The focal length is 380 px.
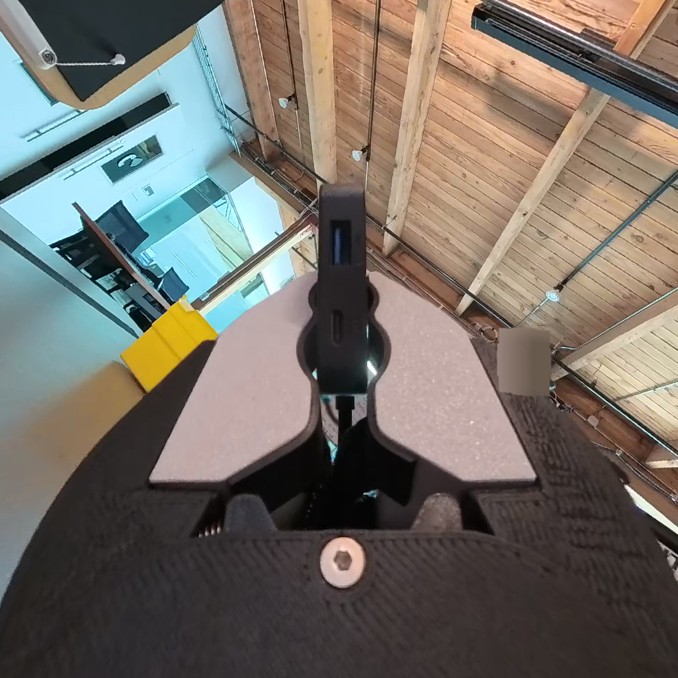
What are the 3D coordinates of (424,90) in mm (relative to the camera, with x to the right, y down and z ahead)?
(702, -2049, 2872)

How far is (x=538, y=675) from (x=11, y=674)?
0.059m

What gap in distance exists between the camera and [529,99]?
8.040 ft

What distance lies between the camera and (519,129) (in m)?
2.666

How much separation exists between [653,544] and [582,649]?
22 mm

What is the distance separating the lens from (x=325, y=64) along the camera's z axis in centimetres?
349.7

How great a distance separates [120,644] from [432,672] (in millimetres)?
35

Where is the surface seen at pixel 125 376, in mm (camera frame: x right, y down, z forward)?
(-241, 39, 434)

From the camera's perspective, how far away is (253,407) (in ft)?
0.257

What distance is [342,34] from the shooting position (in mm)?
3224

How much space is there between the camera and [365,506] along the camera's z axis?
113mm

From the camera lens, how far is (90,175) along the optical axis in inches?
175.49

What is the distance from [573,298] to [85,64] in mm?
3967

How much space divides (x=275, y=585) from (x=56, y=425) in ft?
0.772

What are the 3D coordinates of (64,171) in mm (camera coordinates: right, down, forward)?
(-3076, -1905, 4099)

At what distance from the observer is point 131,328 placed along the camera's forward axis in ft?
2.484

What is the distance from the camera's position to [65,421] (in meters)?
0.239
